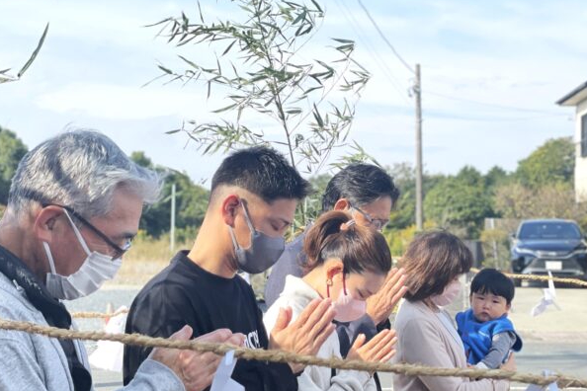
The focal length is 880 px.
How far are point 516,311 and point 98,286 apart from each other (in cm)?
1447

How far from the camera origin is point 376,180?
13.8ft

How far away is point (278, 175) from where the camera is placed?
9.38ft

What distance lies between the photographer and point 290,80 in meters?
4.43

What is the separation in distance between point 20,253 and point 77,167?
0.78 feet

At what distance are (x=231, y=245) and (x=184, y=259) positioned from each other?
16cm

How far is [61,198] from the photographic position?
2044 millimetres

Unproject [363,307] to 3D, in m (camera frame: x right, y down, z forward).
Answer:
(0.25, 0.41, 3.17)

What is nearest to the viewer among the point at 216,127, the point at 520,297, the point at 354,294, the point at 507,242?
the point at 354,294

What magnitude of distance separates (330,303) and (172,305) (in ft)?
1.44

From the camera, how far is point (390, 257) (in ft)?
10.5

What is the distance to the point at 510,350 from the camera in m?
4.26

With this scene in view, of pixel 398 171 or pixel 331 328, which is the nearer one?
pixel 331 328

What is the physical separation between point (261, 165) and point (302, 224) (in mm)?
2241

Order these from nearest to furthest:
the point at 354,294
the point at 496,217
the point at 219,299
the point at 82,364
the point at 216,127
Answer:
the point at 82,364 → the point at 219,299 → the point at 354,294 → the point at 216,127 → the point at 496,217

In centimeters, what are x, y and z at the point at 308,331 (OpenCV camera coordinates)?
(4, 36, 233)

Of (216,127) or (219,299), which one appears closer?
(219,299)

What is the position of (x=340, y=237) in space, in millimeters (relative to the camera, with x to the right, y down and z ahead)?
(172, 154, 3200)

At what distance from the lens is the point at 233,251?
2.71 metres

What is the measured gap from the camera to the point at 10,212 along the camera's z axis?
204 cm

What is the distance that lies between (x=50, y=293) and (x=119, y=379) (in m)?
7.65

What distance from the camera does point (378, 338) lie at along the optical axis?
2.95 metres

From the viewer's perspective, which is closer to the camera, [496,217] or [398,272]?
[398,272]
